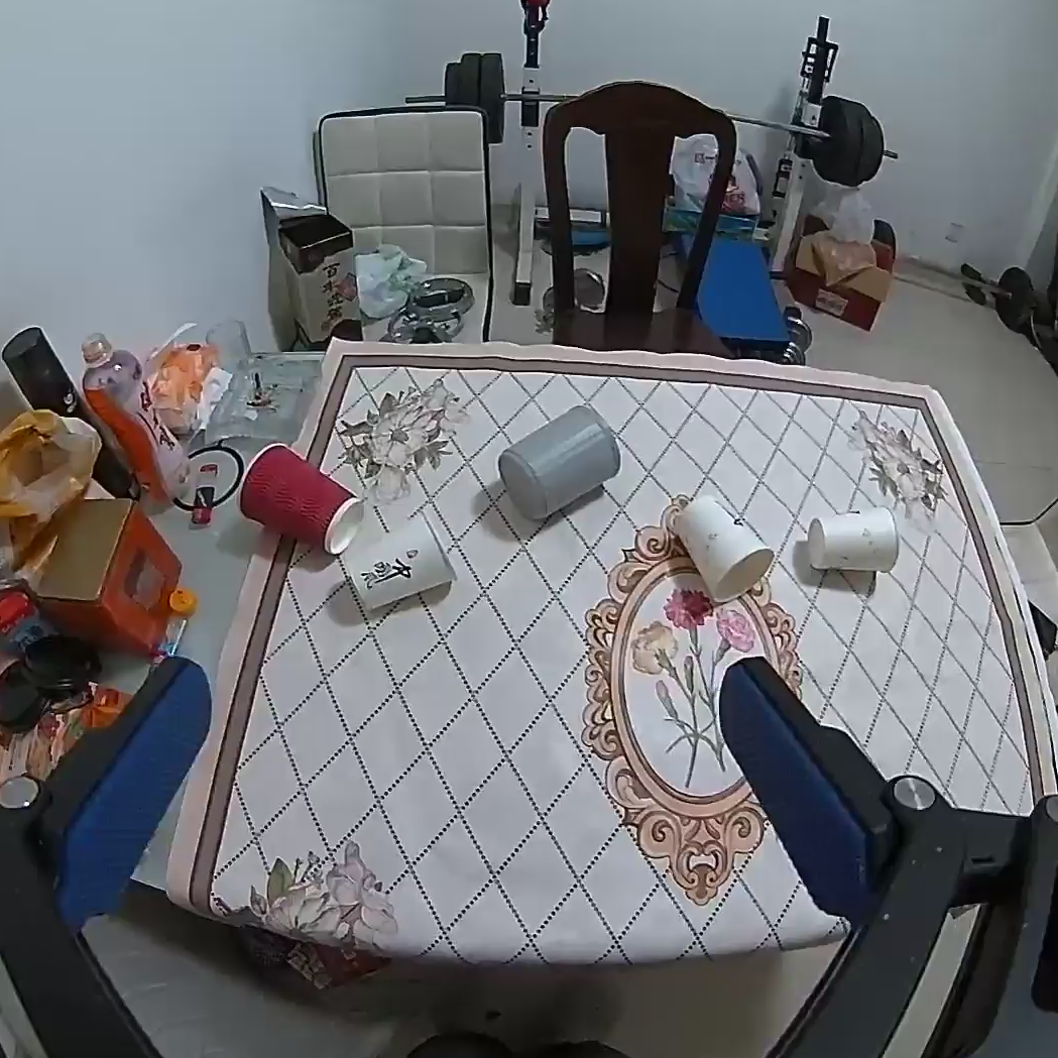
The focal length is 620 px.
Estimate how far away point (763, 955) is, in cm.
34.5
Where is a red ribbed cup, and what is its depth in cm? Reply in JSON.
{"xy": [285, 493], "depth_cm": 57.3}
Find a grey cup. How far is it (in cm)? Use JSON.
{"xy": [571, 453], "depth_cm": 58.3}
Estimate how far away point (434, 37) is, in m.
1.787
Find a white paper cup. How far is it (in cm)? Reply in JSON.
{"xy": [728, 558], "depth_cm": 51.2}
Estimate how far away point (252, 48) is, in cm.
89.4
